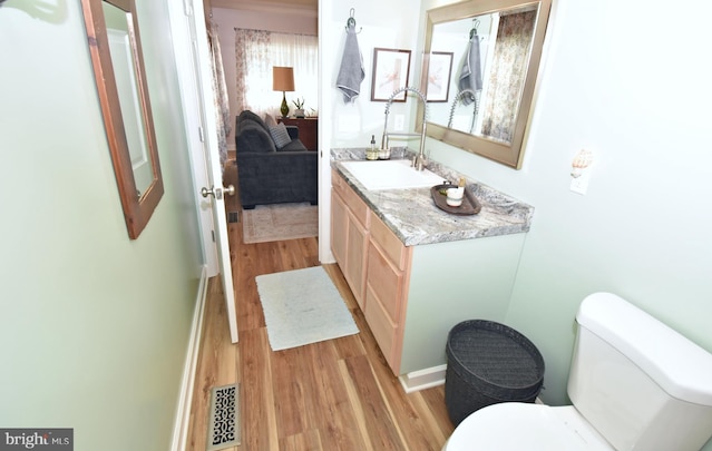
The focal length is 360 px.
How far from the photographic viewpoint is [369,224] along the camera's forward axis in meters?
1.90

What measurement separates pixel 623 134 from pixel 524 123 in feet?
1.43

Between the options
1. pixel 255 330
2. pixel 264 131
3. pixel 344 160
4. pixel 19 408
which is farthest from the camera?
pixel 264 131

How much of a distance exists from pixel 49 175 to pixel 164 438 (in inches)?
43.0

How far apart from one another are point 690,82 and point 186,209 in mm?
2255

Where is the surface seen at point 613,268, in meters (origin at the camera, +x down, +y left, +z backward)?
(0.15, -0.89, -1.24)

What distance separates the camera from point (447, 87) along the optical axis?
2.16 m

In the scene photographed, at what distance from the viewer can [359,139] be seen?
2.59 metres

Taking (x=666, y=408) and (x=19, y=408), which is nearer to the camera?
(x=19, y=408)

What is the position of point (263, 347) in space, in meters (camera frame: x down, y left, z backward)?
(0.69, 0.52, -2.01)

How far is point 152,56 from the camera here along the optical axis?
4.98 feet

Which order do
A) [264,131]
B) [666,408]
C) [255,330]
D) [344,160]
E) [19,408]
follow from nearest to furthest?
[19,408] < [666,408] < [255,330] < [344,160] < [264,131]

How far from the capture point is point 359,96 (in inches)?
96.6

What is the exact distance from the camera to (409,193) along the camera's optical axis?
1942 mm

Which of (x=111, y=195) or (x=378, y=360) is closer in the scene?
(x=111, y=195)

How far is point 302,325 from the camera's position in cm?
219

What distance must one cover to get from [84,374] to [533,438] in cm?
120

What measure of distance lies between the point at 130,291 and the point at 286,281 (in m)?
1.64

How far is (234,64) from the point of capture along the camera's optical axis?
6.50 metres

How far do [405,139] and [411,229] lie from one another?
1.35 metres

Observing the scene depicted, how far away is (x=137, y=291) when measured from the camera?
1.08 m

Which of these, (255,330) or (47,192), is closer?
(47,192)

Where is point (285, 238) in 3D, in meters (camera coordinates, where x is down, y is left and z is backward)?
(0.12, 0.65, -3.29)
